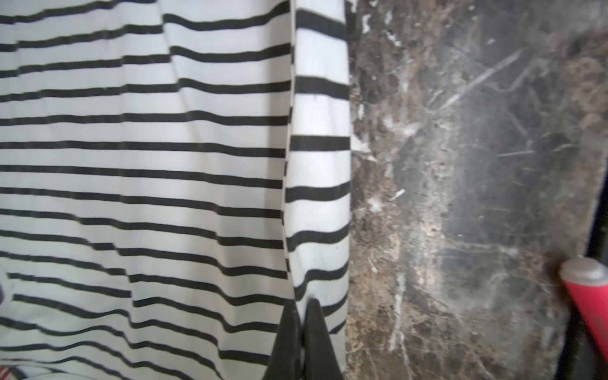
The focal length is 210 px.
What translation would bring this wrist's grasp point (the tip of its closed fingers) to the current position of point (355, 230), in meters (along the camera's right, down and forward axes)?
(0.034, -0.028, 0.035)

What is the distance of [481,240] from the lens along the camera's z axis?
0.383 ft

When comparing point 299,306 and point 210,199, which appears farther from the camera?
point 210,199

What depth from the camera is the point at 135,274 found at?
162 mm

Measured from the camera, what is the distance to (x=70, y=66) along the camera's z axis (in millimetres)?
155

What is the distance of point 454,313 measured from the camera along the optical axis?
12.3cm

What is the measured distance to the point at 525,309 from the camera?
115 mm

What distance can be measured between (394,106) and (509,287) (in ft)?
0.37

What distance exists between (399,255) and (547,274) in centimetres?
7.4

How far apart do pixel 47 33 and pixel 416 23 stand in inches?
9.95

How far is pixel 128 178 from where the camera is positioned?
0.507 feet

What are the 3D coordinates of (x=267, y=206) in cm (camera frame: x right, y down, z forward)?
(-2.1, 0.9, 13.5)

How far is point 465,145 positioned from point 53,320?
34.0 centimetres

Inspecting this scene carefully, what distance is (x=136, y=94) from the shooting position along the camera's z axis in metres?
0.14

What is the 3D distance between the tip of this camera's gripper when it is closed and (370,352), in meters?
0.07

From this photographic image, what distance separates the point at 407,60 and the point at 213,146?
123 mm

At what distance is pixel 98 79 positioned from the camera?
0.15 meters

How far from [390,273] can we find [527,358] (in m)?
0.08

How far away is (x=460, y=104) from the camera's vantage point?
0.11 metres

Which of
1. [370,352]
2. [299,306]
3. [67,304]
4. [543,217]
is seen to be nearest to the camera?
[299,306]

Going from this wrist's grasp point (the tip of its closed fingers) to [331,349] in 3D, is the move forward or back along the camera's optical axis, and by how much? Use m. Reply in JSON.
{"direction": "back", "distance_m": 0.026}

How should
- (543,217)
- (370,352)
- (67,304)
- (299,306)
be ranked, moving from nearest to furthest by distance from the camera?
(299,306) < (543,217) < (370,352) < (67,304)

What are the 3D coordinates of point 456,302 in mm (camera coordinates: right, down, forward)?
(89, 60, 122)

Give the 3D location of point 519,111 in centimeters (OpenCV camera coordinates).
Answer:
(11.1, -3.7, 10.8)

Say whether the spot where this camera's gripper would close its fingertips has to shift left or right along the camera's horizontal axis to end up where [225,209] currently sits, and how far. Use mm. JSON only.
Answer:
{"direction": "left", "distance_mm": 49}

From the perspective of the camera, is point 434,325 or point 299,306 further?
point 434,325

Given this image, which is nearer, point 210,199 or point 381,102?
point 381,102
